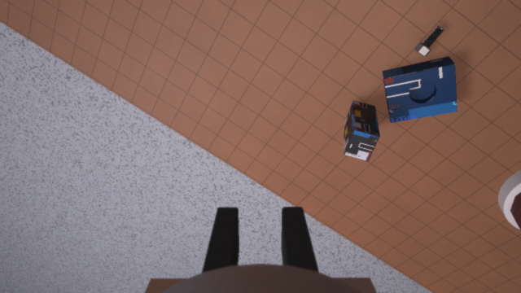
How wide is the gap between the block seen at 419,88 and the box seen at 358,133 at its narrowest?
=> ~1.2cm
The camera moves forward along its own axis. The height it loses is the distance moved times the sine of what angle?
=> ~56°
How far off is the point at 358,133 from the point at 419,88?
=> ~8.3cm
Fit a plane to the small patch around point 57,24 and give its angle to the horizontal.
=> ~0°
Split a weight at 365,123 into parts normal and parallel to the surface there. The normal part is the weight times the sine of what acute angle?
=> ~0°
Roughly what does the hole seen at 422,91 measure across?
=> ~2.5cm
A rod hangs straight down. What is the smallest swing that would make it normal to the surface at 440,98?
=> ~0°
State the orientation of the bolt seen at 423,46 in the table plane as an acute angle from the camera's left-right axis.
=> ~61°
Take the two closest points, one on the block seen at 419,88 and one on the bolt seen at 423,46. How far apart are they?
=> ~0.7cm
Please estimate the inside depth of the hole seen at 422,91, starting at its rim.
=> ~0.9cm
